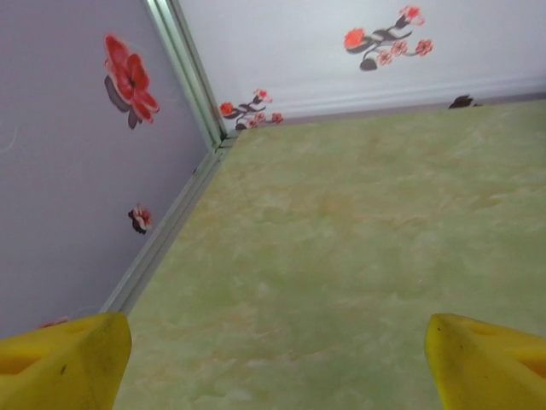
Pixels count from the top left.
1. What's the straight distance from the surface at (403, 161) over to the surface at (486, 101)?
187 mm
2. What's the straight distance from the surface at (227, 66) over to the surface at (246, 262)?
354 mm
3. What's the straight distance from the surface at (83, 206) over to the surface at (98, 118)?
110 mm
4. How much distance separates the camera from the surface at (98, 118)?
409 mm
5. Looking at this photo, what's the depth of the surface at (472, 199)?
332 mm
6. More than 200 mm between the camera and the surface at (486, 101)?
yes
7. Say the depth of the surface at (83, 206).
388 mm
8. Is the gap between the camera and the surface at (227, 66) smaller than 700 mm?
yes
